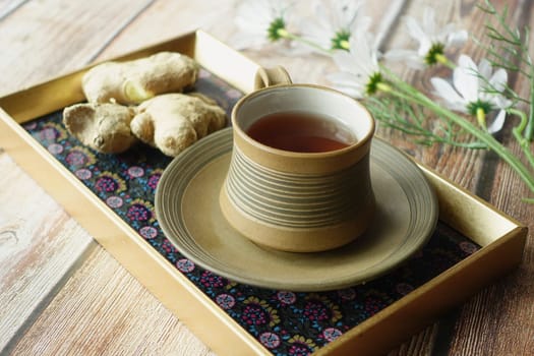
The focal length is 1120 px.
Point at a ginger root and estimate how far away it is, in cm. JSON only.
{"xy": [139, 78], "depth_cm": 74.8}
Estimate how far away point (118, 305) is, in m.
0.618
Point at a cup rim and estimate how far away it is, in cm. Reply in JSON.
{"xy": [294, 153], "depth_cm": 57.2}
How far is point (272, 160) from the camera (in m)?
0.577
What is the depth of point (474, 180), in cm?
72.0
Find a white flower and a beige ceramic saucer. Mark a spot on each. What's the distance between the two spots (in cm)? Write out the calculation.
White flower: pixel (428, 41), depth ≈ 80.9 cm
Beige ceramic saucer: pixel (290, 269), depth ≈ 59.6 cm
Gap across the image ≈ 18.1 cm
Depth gap = 80.9 - 59.6 = 21.3 cm
Straight-line distance = sqrt(gap across the image^2 + depth gap^2) = sqrt(18.1^2 + 21.3^2) = 28.0 cm
